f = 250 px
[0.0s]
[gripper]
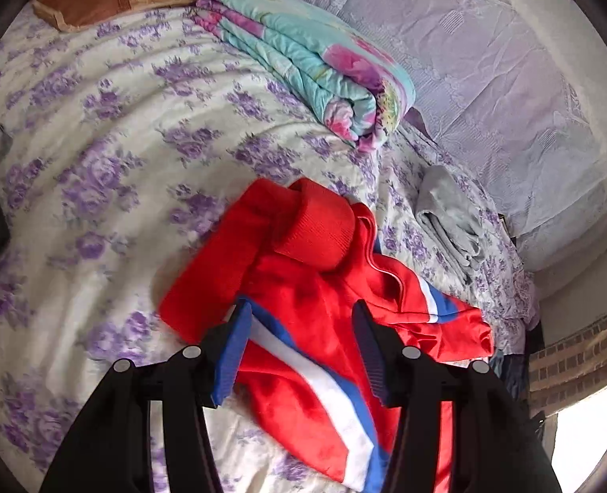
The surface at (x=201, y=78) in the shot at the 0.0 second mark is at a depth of 0.206 m.
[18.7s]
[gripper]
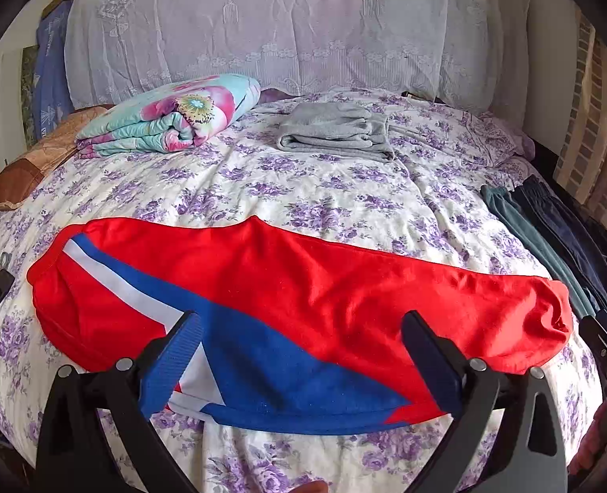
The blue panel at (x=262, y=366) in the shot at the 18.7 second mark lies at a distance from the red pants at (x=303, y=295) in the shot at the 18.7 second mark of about 0.072 m.
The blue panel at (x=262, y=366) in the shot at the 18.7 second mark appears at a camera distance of 0.152 m.
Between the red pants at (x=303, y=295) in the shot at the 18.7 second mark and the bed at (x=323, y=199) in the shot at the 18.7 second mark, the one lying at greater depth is the bed.
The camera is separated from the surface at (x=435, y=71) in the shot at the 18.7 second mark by 0.540 m.
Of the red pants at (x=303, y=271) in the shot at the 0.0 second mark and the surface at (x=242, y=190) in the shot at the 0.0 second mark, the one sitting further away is the surface at (x=242, y=190) in the shot at the 0.0 second mark.
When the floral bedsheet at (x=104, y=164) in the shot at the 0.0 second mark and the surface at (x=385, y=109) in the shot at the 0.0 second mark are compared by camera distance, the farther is the surface at (x=385, y=109) in the shot at the 0.0 second mark.
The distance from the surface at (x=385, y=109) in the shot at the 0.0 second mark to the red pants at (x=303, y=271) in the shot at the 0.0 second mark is 0.270 m.
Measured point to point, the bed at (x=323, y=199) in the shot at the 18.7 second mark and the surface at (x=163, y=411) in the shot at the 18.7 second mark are 0.302 m apart.
